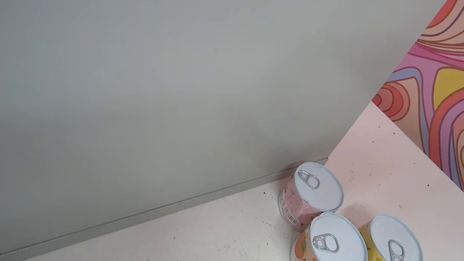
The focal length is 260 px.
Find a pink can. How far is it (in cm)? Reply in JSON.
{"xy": [310, 195], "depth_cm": 34.7}
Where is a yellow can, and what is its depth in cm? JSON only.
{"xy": [393, 247], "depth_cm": 33.4}
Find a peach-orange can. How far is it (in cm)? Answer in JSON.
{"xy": [329, 258], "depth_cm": 29.5}
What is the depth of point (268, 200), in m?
0.394
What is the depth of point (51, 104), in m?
0.159
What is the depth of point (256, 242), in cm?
34.4
